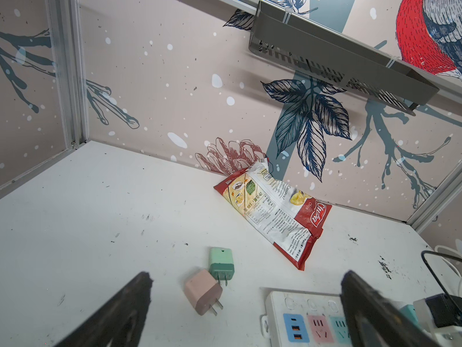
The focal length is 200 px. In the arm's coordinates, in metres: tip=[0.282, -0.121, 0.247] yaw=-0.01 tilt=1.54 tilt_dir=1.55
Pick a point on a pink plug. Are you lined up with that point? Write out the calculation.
Pink plug: pixel (203, 293)
Going straight down, the gripper lands: below the image
Error right in the image ≈ 0.008 m
Error up in the image ≈ 0.115 m
Image right, in the arm's axes = (cos(yaw), sin(yaw)) = (cos(-0.01), sin(-0.01)) = (1.000, -0.010)
Image up, in the arm's axes = (-sin(yaw), cos(yaw)) = (0.010, 1.000)
Move = error right × image right + error up × image up = 0.008 × (1.000, -0.010) + 0.115 × (0.010, 1.000) = (0.009, 0.115) m
Target = tip + move = (0.282, -0.121) + (0.009, 0.115) = (0.291, -0.006) m
Distance to move = √(0.009² + 0.115²) = 0.115 m
Lined up (within 0.02 m)? 0.115 ≥ 0.02, so no
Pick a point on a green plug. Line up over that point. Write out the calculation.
Green plug: pixel (221, 264)
Going straight down, the gripper lands: below the image
Error right in the image ≈ 0.031 m
Error up in the image ≈ 0.165 m
Image right, in the arm's axes = (cos(yaw), sin(yaw)) = (cos(-0.01), sin(-0.01)) = (1.000, -0.010)
Image up, in the arm's axes = (-sin(yaw), cos(yaw)) = (0.010, 1.000)
Move = error right × image right + error up × image up = 0.031 × (1.000, -0.010) + 0.165 × (0.010, 1.000) = (0.033, 0.165) m
Target = tip + move = (0.282, -0.121) + (0.033, 0.165) = (0.315, 0.044) m
Distance to move = √(0.033² + 0.165²) = 0.168 m
Already lined up (within 0.02 m)? 0.168 ≥ 0.02, so no
